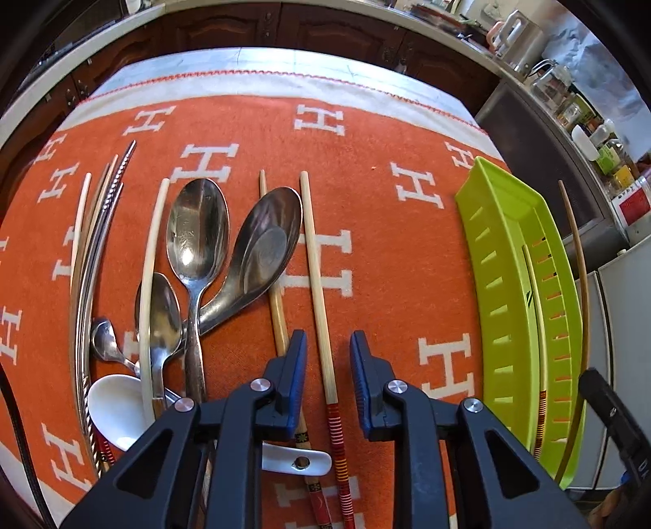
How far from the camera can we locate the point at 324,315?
13.4 centimetres

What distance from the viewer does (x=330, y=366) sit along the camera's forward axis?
12.4 cm

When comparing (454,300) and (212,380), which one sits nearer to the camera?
(212,380)

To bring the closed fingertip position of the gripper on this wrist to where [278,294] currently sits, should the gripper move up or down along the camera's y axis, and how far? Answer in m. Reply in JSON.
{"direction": "up", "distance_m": 0.025}

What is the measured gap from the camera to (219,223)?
0.12m

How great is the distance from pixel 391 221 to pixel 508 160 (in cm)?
72.0

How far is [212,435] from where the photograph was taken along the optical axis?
0.06 metres

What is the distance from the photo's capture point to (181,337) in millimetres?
108

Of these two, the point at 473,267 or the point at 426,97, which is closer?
the point at 473,267

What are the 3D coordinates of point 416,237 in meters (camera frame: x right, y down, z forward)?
(0.068, -0.028, 0.172)

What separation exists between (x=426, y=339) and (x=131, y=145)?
0.28m

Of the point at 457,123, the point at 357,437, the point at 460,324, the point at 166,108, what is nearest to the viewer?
the point at 357,437

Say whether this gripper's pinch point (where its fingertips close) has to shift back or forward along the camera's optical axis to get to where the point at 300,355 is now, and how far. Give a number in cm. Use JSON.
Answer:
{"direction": "back", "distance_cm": 3.3}

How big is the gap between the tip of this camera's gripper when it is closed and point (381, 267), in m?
0.06

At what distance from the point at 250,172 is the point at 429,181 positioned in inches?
6.06

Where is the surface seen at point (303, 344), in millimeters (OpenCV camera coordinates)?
(-9, 30, 107)

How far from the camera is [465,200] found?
187 millimetres

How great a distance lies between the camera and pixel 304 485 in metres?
0.10

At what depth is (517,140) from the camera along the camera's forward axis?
499 mm

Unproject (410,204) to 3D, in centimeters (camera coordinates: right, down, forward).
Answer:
(6.8, -5.7, 18.4)

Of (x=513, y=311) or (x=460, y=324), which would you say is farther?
(x=460, y=324)

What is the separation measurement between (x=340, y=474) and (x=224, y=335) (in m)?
0.10

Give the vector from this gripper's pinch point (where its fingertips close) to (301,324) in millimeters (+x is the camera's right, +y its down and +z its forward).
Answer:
(-12, -9, 1)

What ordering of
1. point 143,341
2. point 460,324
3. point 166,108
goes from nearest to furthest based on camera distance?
point 143,341
point 460,324
point 166,108

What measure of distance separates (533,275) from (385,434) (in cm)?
23.4

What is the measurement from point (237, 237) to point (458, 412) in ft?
0.43

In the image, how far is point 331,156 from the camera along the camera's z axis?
7.27 inches
